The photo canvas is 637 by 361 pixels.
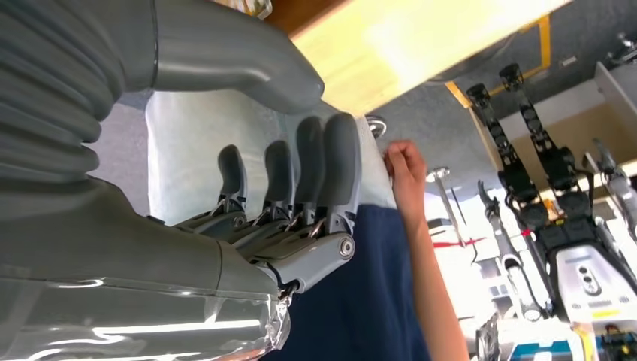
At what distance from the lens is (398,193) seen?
52.3cm

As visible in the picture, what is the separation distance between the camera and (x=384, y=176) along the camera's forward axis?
20.40 inches

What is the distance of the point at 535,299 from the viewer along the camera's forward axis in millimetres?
1515

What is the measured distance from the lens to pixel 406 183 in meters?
0.523

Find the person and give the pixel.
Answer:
(361, 301)
